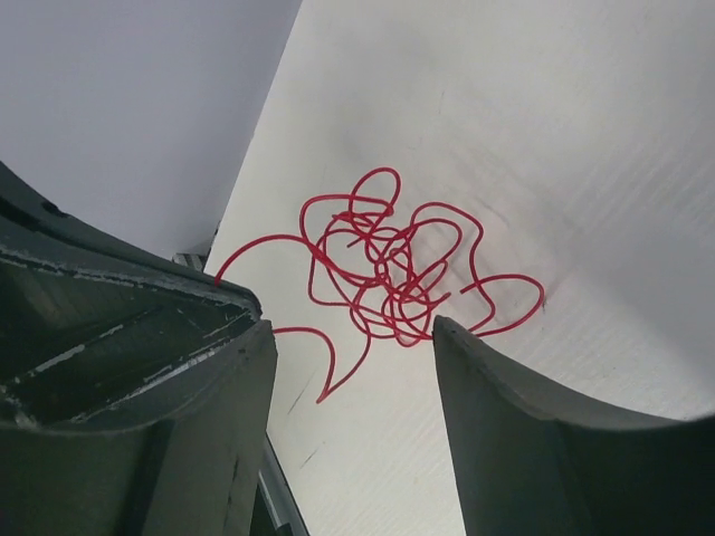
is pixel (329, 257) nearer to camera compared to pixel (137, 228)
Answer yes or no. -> yes
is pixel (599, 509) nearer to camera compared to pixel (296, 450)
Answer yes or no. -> yes
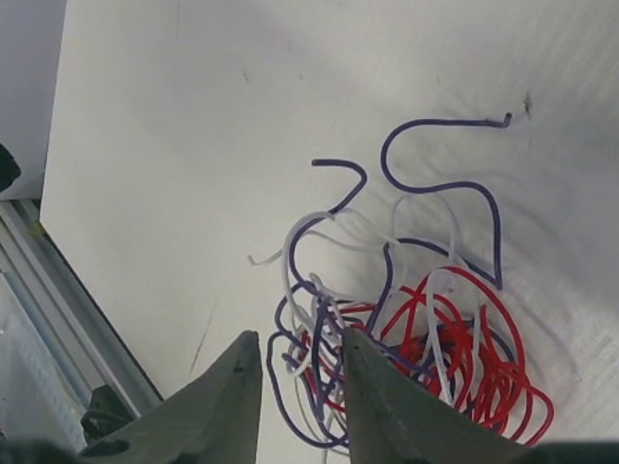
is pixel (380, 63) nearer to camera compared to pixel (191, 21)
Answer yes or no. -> yes
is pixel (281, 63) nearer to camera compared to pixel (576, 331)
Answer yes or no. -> no
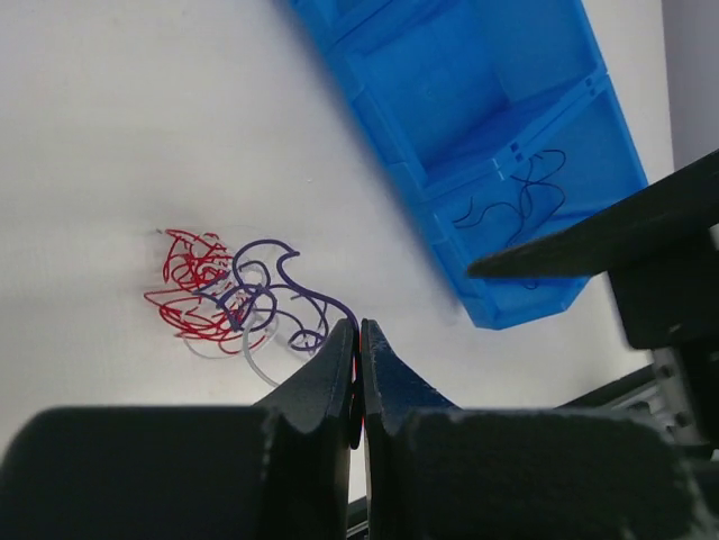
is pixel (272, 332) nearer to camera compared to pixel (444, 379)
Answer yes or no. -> yes
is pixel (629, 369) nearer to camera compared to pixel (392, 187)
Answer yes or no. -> no
